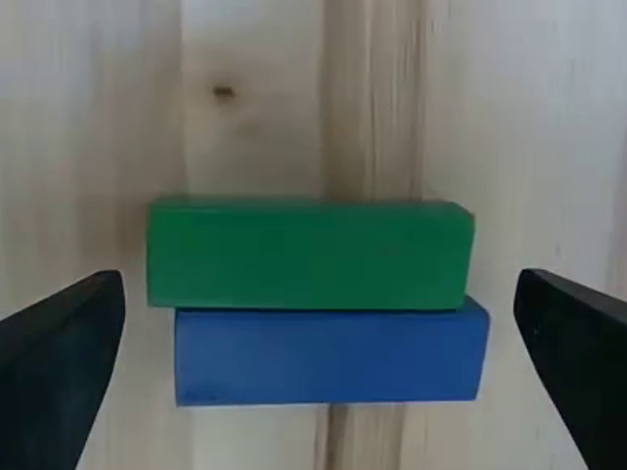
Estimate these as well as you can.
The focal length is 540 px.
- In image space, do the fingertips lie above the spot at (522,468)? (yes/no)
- Yes.
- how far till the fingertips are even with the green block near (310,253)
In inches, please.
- About 0.5 in.
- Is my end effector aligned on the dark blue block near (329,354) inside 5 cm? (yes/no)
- yes
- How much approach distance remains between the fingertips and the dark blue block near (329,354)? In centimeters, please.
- 1.0 cm in the pointing direction.
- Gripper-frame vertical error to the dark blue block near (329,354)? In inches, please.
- The gripper should go 0.8 in down.
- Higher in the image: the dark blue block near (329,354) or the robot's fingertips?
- The robot's fingertips are higher in the image.
